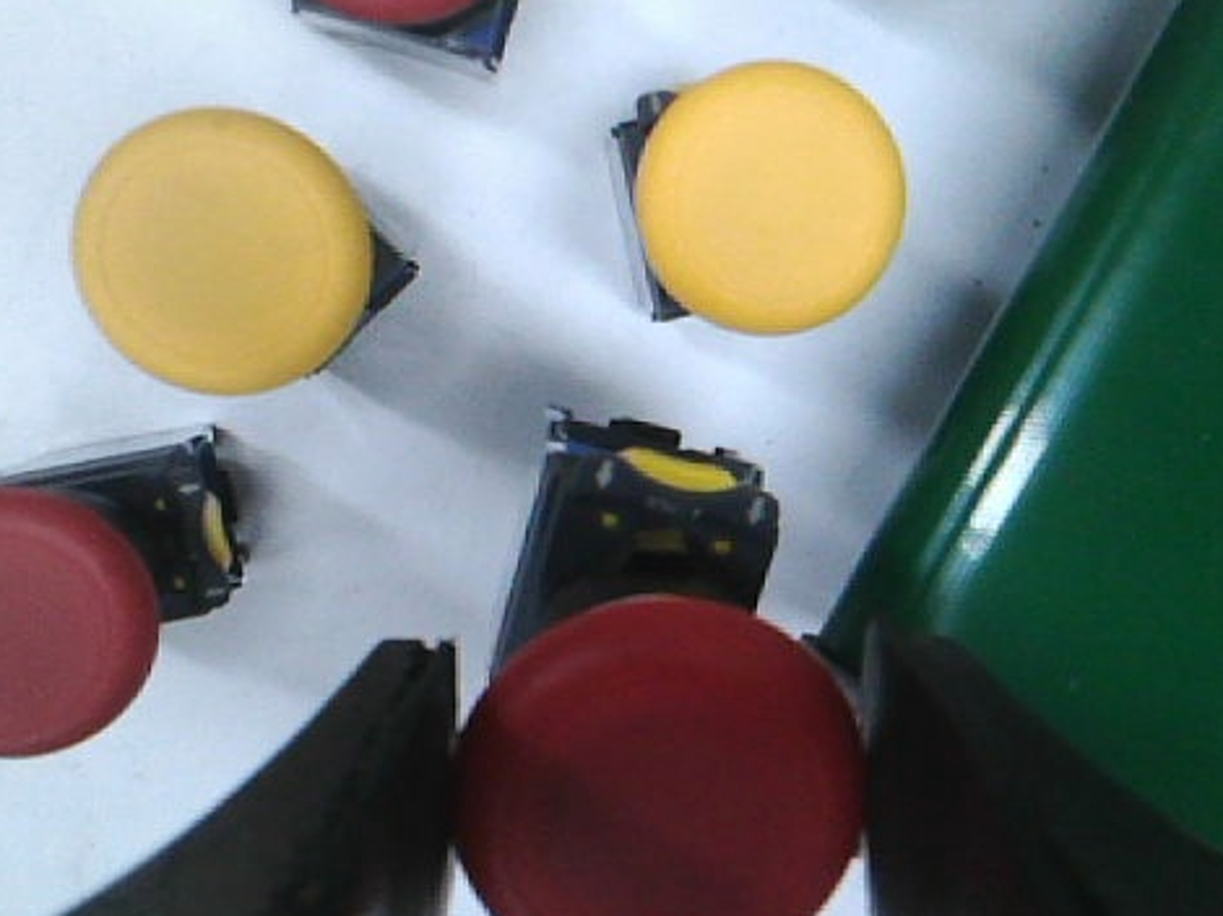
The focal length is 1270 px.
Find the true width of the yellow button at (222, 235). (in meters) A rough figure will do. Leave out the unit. 0.04
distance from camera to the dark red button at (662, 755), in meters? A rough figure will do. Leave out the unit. 0.12
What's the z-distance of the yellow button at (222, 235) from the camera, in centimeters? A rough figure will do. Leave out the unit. 17
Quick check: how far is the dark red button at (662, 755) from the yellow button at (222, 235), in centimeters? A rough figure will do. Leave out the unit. 10
